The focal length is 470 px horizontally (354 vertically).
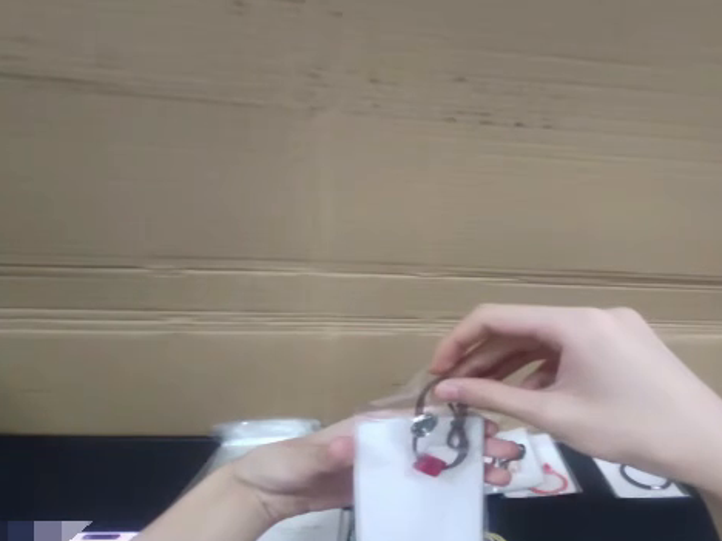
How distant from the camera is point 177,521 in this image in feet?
0.846

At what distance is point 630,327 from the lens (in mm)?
171

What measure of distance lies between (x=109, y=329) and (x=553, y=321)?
0.438 m

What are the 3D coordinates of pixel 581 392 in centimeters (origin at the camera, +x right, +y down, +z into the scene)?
(8.7, 6.1, 16.8)

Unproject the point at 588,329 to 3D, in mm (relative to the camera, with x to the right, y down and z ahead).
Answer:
(89, 28, 173)

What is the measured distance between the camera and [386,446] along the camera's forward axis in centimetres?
21.7

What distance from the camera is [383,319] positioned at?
0.463 m

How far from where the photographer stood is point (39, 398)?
0.522m

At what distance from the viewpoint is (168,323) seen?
0.488 meters

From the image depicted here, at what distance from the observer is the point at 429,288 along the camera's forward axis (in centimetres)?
44.6

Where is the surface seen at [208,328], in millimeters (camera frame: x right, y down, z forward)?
(-136, 75, 485)

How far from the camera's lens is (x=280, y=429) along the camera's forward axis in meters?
0.439

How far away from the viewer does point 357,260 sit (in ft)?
1.464
